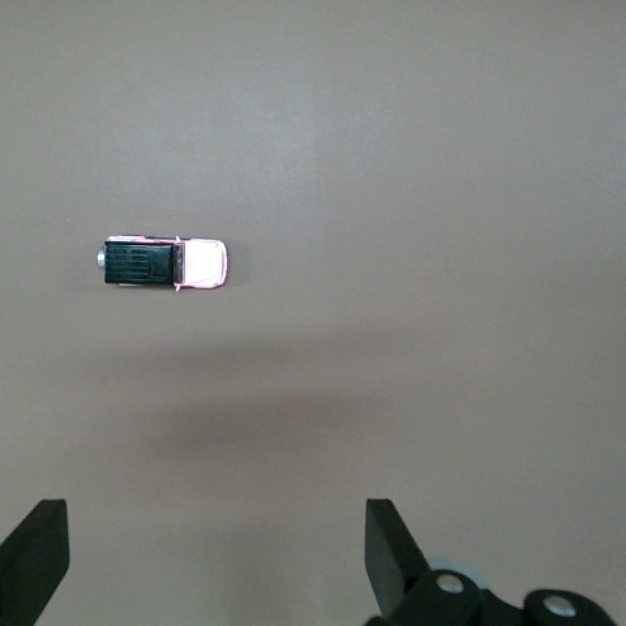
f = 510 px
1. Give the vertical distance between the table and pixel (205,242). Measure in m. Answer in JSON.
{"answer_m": 0.020}
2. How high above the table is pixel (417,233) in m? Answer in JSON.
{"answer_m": 0.000}
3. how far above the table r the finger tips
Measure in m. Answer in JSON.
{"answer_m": 0.402}
